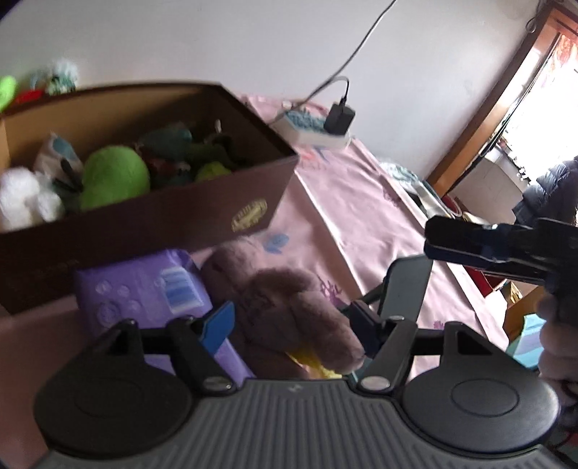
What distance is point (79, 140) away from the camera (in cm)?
24.1

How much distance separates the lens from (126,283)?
0.514ft

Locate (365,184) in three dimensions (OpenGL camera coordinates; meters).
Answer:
(0.132, 0.109, -0.517)

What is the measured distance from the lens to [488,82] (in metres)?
0.943

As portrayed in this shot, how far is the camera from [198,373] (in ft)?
0.203

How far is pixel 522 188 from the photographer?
5.862 feet

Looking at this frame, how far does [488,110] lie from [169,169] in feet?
5.095

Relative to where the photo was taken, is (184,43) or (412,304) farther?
(184,43)

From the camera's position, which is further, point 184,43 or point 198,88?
point 184,43

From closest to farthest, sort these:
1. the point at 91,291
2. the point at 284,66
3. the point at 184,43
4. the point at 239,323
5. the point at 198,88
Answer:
the point at 91,291
the point at 239,323
the point at 198,88
the point at 184,43
the point at 284,66

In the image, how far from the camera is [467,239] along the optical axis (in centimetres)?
13.1

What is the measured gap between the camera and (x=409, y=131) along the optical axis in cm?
104.0

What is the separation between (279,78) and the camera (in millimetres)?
607

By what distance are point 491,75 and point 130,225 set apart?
1.565 metres

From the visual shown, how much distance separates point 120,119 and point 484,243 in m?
0.397

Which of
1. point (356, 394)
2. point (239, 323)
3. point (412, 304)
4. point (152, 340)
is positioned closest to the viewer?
point (356, 394)

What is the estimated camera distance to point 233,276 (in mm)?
210

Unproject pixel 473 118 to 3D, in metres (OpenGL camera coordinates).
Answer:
(0.973, 0.675, -1.148)

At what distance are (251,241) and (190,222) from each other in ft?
0.362

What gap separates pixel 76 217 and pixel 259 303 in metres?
0.141

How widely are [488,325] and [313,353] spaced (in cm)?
40.1

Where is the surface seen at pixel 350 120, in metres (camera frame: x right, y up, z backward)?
(0.108, 0.249, -0.518)

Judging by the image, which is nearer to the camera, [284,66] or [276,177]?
[276,177]
